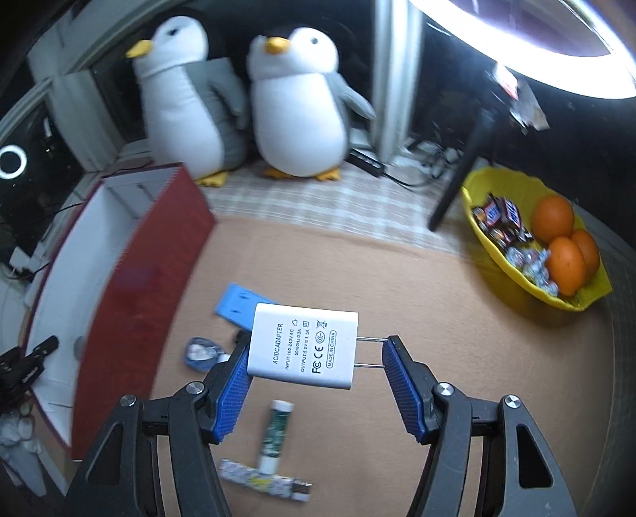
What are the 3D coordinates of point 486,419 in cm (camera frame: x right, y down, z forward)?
(5.7, 4.9, 5.8)

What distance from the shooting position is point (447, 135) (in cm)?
23.8

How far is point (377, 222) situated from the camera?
11.07 inches

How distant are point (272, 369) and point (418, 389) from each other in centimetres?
5.9

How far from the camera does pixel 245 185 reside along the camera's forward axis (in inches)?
12.90

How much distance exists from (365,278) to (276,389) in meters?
0.14

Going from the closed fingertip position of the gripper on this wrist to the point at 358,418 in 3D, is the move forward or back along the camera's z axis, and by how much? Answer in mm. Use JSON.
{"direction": "forward", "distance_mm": 57}

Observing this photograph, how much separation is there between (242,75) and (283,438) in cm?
42.0

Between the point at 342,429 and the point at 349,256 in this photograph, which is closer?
the point at 342,429

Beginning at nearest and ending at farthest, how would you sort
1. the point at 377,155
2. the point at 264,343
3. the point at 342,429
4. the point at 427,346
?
the point at 264,343, the point at 342,429, the point at 427,346, the point at 377,155

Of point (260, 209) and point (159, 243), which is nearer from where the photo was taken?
point (159, 243)

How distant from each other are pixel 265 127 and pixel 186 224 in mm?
149

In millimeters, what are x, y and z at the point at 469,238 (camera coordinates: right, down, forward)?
(189, -47, 265)

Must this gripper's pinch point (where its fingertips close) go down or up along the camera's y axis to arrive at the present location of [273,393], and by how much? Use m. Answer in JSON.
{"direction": "down", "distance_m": 0.069}

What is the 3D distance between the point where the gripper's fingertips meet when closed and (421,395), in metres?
0.07

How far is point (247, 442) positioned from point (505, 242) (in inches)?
13.86

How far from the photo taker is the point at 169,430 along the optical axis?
0.167ft

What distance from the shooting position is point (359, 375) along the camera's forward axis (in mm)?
204

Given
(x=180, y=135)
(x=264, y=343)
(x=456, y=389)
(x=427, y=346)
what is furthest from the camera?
(x=180, y=135)

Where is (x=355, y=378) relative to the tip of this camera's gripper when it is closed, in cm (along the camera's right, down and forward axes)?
(3.1, 5.4, 7.4)

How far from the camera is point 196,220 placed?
0.25m

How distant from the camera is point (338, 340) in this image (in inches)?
3.96

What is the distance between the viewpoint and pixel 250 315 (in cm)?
23.2

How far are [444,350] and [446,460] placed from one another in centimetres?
18.9

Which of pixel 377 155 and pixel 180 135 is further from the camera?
pixel 377 155

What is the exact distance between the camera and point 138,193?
25.6cm

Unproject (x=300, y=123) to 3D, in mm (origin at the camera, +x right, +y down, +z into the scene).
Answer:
(-22, -173, 241)
